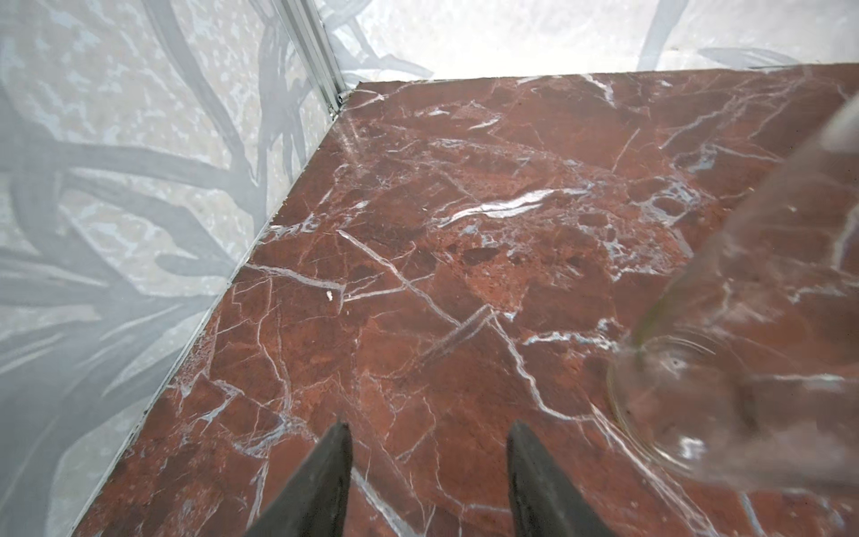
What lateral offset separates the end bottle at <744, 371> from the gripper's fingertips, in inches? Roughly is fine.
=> right 7
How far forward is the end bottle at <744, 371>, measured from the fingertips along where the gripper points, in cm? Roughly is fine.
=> 6
